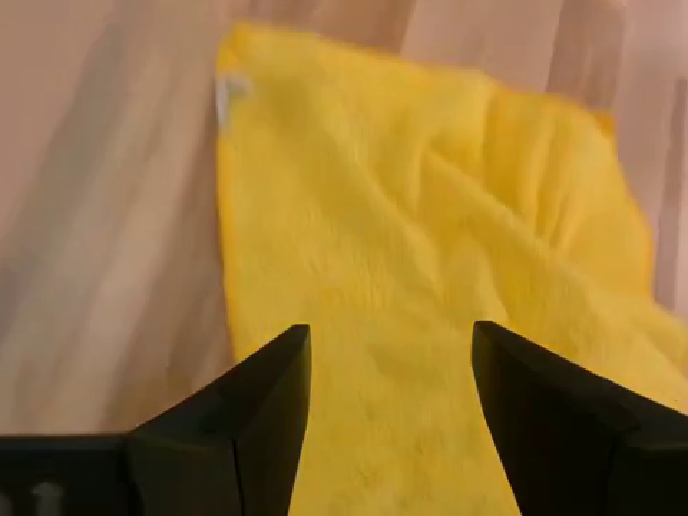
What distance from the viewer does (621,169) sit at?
275 millimetres

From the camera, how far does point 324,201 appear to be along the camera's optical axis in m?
0.214

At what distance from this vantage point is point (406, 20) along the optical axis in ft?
0.823

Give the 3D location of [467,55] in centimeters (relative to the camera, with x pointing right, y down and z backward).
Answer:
(6.9, -11.3, -25.8)

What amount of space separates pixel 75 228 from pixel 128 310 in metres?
0.039

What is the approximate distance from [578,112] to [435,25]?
9.7 centimetres

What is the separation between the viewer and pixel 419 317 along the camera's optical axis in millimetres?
213

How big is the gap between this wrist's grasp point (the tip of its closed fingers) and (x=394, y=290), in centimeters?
10.5

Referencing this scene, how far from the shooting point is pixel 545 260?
0.230 meters

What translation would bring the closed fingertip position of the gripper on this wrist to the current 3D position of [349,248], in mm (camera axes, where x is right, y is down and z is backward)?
(-8, -25, -104)

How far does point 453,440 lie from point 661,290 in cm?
16.0

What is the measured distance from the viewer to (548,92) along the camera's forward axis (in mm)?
270

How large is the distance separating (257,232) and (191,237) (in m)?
0.028

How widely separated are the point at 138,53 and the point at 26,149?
63 mm

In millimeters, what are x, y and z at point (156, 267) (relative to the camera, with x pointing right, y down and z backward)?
(-78, 4, -192)

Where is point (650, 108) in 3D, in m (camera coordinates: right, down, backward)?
(0.194, -0.095, -0.292)

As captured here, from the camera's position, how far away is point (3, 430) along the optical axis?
0.167m

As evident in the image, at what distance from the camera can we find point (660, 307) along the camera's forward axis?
0.813 feet

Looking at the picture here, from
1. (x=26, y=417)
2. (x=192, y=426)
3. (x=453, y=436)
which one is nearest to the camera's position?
(x=192, y=426)

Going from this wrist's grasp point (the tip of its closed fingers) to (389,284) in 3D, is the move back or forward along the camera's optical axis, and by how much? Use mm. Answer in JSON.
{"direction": "forward", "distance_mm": 105}

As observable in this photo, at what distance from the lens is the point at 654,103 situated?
293mm

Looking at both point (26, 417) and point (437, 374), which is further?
point (437, 374)

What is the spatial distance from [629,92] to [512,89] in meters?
0.091

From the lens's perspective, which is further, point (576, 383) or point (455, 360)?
point (455, 360)

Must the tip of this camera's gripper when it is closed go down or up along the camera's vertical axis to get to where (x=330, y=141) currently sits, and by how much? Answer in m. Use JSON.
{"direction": "up", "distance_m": 0.075}

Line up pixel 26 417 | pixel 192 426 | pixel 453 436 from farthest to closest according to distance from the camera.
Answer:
pixel 453 436 > pixel 26 417 > pixel 192 426
